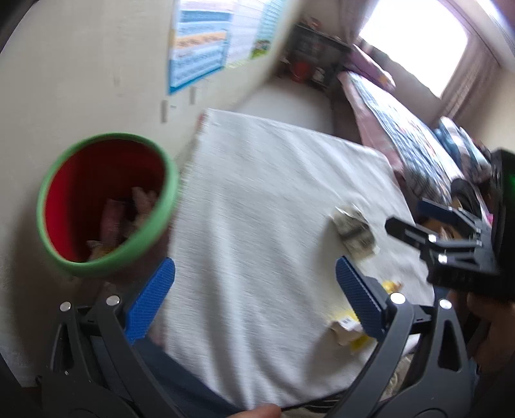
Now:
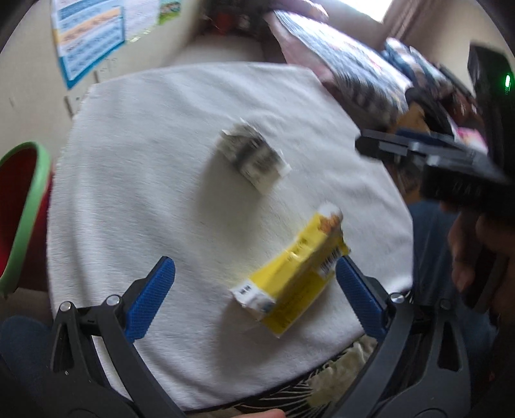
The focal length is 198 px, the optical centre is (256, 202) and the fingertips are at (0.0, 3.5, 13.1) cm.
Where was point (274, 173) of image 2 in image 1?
[369, 250]
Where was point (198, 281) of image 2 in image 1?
[310, 313]
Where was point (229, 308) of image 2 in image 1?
[325, 333]
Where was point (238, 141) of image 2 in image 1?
[352, 222]
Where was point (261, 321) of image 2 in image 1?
[346, 344]
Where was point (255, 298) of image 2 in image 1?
[353, 326]
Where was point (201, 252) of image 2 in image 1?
[315, 293]
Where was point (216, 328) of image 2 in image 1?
[314, 346]
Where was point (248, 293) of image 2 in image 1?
[349, 323]
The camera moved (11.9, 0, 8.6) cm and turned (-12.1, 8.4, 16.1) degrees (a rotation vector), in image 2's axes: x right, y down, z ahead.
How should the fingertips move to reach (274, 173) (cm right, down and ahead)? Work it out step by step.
Match in image 1: (369, 250)
Lens distortion: too large to triangulate
Depth by eye ≈ 19.5 cm
Right of the camera = (x - centre x) * depth / focal length = (274 - 256) * 19.5 / 198 = 1.8 cm
Down from the camera = (y - centre y) * depth / focal length = (173 - 202) * 19.5 / 198 = -2.9 cm
From the fingertips = (right, down, depth) - fingertips = (1.8, -2.9, 19.5) - (0.0, 3.5, 13.1) = (1.8, -6.4, 6.4) cm
Would closing now pinch that exact spot? no
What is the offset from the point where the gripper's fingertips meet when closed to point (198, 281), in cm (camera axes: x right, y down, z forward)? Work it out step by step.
Match in image 1: (310, 313)
Lens distortion: too large to triangulate
Depth by eye ≈ 16.6 cm
Right of the camera ≈ -5.3 cm
Down from the camera ≈ 7.3 cm
From the fingertips = (right, down, depth) - fingertips = (-5.3, 7.3, 16.6) - (0.0, 3.5, 13.1) = (-5.3, 3.8, 3.5) cm
Would closing now pinch that exact spot? no
